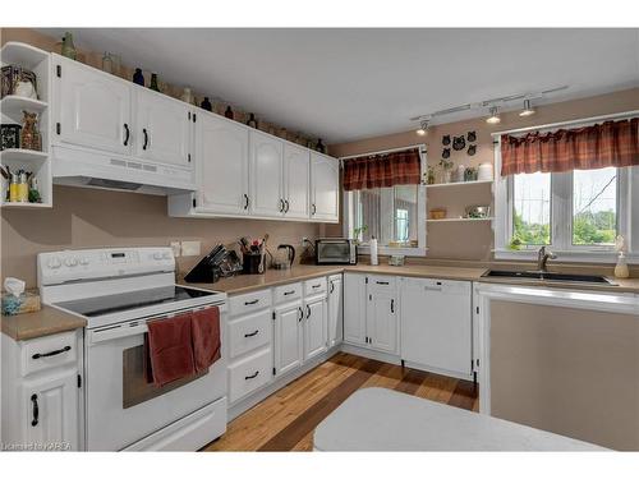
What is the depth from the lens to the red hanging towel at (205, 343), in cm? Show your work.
Edges: (205, 308), (208, 369)
Actual size across the view ≈ 35.5 cm
Size in the image = √((208 − 205)² + (369 − 308)²) = 61 px
Focal length ≈ 320 px
Depth = focal length × actual size ÷ size in the image = 320 × 35.5 ÷ 61 = 186.2 cm
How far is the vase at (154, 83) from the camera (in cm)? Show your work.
Edges: (153, 72), (156, 91)
Actual size across the view ≈ 12.7 cm
Size in the image = √((156 − 153)² + (91 − 72)²) = 19 px
Depth = focal length × actual size ÷ size in the image = 320 × 12.7 ÷ 19 = 213.9 cm
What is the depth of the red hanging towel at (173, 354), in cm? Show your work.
Edges: (168, 316), (173, 382)
Actual size across the view ≈ 34.8 cm
Size in the image = √((173 − 168)² + (382 − 316)²) = 66 px
Depth = focal length × actual size ÷ size in the image = 320 × 34.8 ÷ 66 = 168.7 cm
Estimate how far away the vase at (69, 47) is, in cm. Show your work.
Edges: (68, 32), (69, 58)
Actual size across the view ≈ 14.3 cm
Size in the image = √((69 − 68)² + (58 − 32)²) = 26 px
Depth = focal length × actual size ÷ size in the image = 320 × 14.3 ÷ 26 = 176.0 cm
